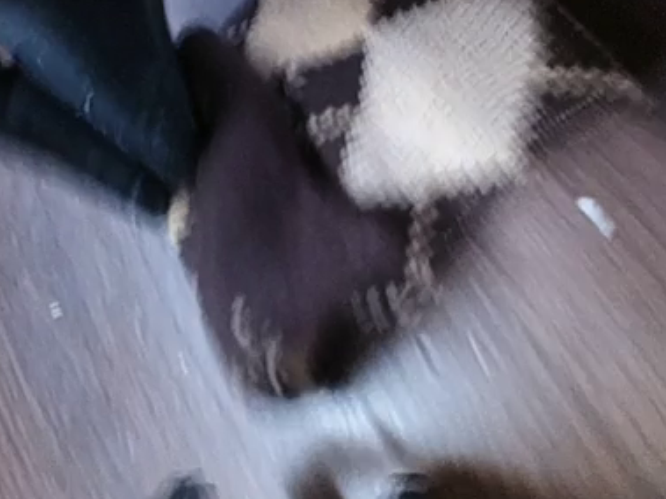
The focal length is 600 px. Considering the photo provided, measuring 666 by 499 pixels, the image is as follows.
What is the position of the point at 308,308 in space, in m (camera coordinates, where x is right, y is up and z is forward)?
(-0.005, -0.011, 0.112)

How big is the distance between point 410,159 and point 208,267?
4.6cm

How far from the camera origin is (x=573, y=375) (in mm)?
94

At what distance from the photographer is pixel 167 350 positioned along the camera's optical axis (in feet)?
0.433

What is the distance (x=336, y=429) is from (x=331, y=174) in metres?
0.050

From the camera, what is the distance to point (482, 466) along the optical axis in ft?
0.324

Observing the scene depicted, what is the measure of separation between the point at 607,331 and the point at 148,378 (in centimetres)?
9.9

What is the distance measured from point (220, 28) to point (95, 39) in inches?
2.62

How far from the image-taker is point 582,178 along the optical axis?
97 mm

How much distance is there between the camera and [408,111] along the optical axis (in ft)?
0.363

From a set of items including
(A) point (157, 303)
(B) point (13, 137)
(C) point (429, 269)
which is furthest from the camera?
(A) point (157, 303)

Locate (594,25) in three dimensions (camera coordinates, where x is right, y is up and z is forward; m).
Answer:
(0.048, 0.039, 0.096)

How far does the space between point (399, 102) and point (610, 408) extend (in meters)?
0.068

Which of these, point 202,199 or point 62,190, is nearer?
point 202,199

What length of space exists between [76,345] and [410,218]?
94 millimetres

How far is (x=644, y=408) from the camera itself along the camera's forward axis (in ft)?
0.289

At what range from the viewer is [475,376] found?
10.2 cm

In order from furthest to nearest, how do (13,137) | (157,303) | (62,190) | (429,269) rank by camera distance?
1. (62,190)
2. (157,303)
3. (429,269)
4. (13,137)

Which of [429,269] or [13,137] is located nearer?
[13,137]

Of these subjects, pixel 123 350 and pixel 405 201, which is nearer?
pixel 405 201

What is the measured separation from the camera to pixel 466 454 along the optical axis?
100mm

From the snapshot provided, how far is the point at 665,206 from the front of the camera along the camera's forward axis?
0.295 feet

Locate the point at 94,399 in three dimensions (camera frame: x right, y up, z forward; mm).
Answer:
(-60, -40, 141)
